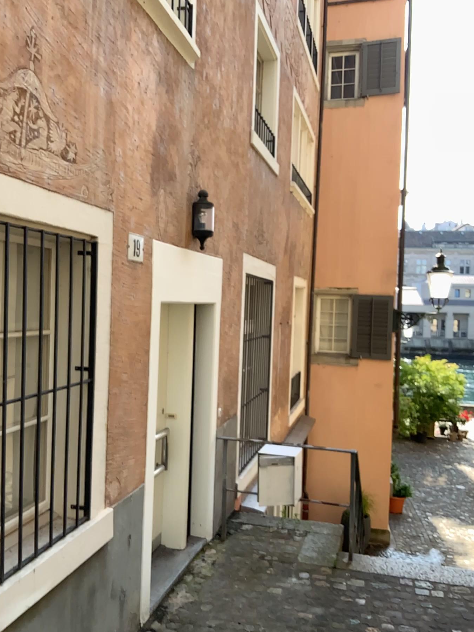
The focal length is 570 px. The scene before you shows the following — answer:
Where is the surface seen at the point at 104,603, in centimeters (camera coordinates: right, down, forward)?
(-72, 157, 308)

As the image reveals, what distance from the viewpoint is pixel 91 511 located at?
2883mm

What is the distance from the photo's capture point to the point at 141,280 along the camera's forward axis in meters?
3.31

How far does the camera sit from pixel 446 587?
414 cm

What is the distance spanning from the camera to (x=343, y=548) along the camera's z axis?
4761 millimetres

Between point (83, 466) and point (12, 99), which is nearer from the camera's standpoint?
point (12, 99)

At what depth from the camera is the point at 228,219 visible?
487cm

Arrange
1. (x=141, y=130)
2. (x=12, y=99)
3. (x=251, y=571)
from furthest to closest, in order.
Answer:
(x=251, y=571) > (x=141, y=130) > (x=12, y=99)

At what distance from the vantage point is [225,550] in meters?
4.64

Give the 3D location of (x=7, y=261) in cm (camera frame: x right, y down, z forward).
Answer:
(-91, -21, 224)

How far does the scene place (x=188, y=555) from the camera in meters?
4.50

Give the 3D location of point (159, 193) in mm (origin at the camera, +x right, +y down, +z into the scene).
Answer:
(-481, -764, 3532)

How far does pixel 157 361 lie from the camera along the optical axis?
4208mm

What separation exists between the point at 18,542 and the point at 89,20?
7.84 ft

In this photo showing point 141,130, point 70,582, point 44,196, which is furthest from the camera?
point 141,130

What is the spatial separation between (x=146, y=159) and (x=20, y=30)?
1199mm

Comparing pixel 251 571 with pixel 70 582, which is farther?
pixel 251 571

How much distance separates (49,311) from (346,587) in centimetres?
293

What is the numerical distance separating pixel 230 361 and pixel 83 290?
2.32 metres

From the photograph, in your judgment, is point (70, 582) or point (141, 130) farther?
point (141, 130)

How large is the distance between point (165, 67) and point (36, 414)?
2.26m

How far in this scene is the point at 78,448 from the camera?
286cm

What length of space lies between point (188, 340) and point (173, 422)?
0.67m
